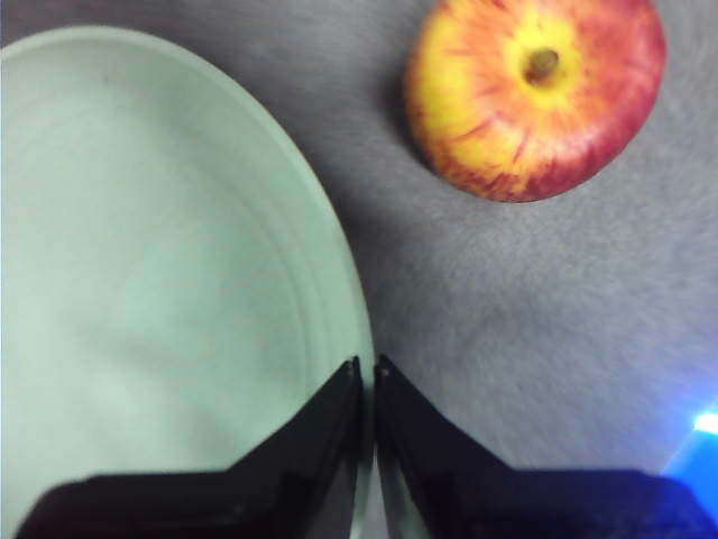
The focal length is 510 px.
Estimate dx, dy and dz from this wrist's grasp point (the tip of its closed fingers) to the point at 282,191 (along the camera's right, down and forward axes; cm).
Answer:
(-2.4, -4.9, 1.2)

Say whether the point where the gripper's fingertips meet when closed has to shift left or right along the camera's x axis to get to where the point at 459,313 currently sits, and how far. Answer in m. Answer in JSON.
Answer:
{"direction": "right", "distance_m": 0.033}

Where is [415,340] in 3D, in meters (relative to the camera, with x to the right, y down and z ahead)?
(0.017, 0.025, 0.182)

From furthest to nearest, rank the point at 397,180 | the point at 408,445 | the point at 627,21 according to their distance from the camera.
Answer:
the point at 397,180
the point at 627,21
the point at 408,445

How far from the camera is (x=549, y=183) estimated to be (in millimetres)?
142

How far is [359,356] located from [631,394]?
10.7 cm

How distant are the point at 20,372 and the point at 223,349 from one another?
0.251 ft

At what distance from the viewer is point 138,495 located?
0.055 meters

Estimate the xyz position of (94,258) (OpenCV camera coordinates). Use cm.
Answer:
(-9.3, -0.4, 17.6)

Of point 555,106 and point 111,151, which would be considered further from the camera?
point 111,151

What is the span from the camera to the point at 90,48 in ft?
0.480

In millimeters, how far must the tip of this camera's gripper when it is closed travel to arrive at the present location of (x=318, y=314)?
26

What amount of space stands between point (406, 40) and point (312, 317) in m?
0.110

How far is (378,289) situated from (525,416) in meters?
0.068

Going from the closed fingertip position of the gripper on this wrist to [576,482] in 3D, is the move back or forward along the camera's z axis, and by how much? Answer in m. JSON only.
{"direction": "back", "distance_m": 0.077}

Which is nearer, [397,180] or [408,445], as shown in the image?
[408,445]

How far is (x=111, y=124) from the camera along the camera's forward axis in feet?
0.529

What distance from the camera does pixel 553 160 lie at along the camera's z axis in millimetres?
136

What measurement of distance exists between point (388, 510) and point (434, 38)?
0.383ft

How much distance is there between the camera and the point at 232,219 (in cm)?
16.3

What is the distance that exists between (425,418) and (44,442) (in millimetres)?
153

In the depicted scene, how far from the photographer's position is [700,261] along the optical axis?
0.177 meters

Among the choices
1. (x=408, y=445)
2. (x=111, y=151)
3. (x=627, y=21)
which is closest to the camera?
(x=408, y=445)

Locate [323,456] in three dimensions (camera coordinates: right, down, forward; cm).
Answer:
(-0.7, 3.0, 8.3)

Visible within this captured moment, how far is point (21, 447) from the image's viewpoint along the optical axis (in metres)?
0.179

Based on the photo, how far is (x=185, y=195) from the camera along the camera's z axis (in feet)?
0.546

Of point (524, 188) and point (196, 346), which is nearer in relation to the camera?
point (524, 188)
